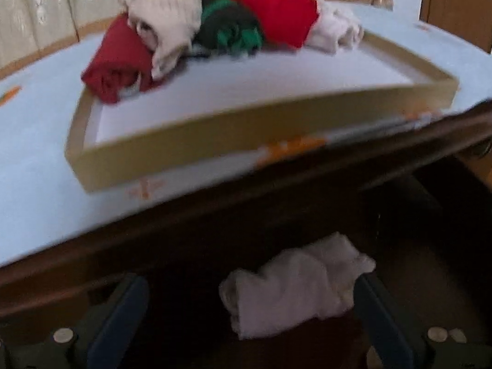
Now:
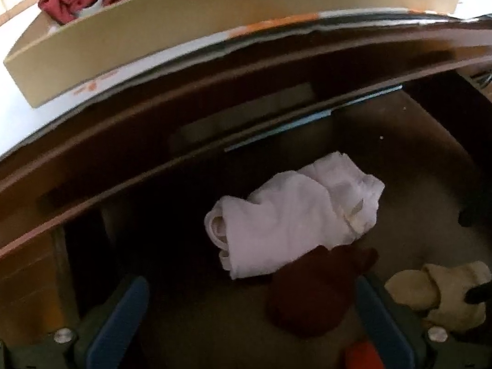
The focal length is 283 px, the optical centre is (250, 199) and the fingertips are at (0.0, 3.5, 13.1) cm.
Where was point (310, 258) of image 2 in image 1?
[307, 326]
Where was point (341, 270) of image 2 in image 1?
[332, 336]
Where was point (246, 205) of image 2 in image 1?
[255, 277]
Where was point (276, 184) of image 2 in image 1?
[282, 260]
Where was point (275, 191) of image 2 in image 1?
[280, 266]
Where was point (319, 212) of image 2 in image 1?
[317, 286]
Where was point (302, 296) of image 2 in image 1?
[298, 356]
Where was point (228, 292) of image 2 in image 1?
[235, 350]
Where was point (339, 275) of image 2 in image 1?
[330, 340]
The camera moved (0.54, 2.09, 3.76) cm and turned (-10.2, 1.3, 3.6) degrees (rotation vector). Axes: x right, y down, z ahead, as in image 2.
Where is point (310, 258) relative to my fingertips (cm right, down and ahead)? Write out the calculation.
In image 1: (307, 326)
Lens distortion: too large to triangulate
Estimated depth ~ 19.2 cm
Right of the camera ~ 4.3 cm
Down from the camera ~ 4.2 cm
Offset = (right, down, depth) - fingertips = (4.3, 4.2, 19.2) - (0.0, 3.5, 13.1) = (4.3, 0.7, 6.1) cm
Between the fingers? no
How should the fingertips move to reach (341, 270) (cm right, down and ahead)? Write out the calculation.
In image 1: (332, 336)
Lens distortion: too large to triangulate
Estimated depth ~ 19.1 cm
Right of the camera ~ 6.5 cm
Down from the camera ~ 5.1 cm
Offset = (right, down, depth) - fingertips = (6.5, 5.1, 19.1) - (0.0, 3.5, 13.1) = (6.5, 1.6, 6.0) cm
Between the fingers? no
